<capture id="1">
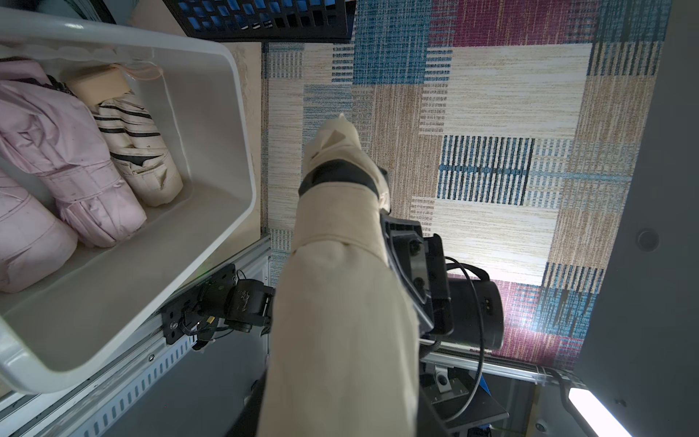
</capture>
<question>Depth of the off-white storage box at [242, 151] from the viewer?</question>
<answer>approx. 35.1 cm</answer>
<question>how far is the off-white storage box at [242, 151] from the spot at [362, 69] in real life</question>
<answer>approx. 46.7 cm</answer>
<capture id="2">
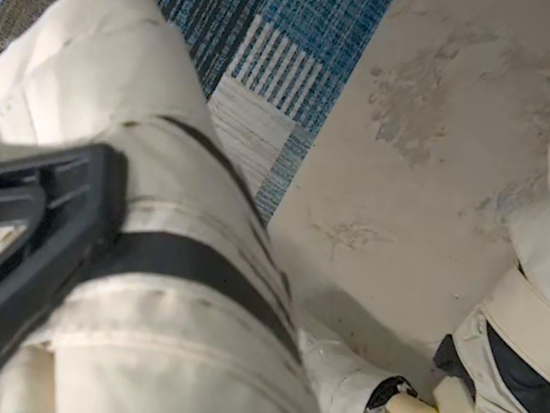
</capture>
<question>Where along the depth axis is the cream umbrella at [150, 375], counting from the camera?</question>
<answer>approx. 7.6 cm</answer>
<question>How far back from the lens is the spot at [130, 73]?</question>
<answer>approx. 10.8 cm</answer>
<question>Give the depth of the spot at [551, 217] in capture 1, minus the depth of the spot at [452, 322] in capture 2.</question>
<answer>18.2 cm</answer>
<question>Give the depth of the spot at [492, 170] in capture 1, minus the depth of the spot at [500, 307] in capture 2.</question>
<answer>27.4 cm</answer>
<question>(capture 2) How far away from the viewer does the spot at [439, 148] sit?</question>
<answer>approx. 50.0 cm</answer>
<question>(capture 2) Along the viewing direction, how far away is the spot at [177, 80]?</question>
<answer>approx. 11.3 cm</answer>
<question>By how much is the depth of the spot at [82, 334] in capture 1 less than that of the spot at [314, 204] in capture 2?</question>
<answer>39.8 cm</answer>
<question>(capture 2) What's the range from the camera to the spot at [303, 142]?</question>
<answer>approx. 71.4 cm</answer>
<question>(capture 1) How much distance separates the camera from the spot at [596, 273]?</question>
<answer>approx. 60.4 cm</answer>
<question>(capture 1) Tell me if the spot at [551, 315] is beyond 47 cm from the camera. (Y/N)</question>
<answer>Y</answer>
